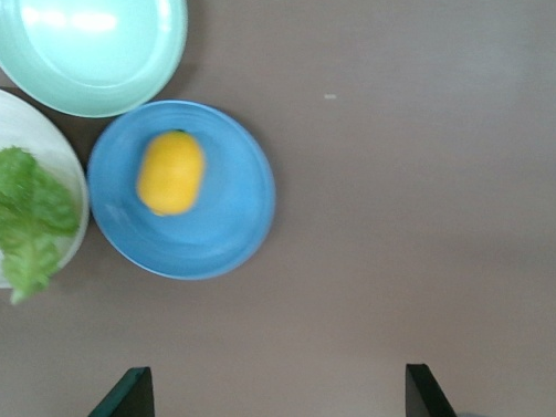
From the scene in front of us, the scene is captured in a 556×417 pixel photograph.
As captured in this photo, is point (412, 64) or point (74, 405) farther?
point (74, 405)

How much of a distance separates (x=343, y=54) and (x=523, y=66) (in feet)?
0.612

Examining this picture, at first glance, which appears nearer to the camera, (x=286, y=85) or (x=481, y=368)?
(x=286, y=85)

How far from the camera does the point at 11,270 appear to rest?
458mm

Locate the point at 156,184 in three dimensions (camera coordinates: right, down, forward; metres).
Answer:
(-0.117, -0.023, 0.423)

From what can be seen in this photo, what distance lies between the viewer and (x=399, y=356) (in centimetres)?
53.0

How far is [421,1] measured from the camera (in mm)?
414

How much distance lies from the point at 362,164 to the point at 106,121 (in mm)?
279

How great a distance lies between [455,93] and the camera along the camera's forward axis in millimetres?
436

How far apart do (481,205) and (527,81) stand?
0.453 feet

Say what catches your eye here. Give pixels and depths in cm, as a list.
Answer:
- lemon (170, 171): 42.2 cm
- lettuce (18, 217): 45.7 cm

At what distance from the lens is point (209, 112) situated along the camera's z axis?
0.449 metres

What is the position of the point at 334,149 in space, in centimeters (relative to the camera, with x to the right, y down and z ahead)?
(6.1, -6.3, 46.2)

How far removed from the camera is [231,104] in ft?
1.498

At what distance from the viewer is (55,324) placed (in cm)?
54.8

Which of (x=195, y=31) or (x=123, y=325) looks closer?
(x=195, y=31)

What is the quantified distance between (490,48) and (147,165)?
1.190 ft

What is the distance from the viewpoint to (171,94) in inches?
18.03
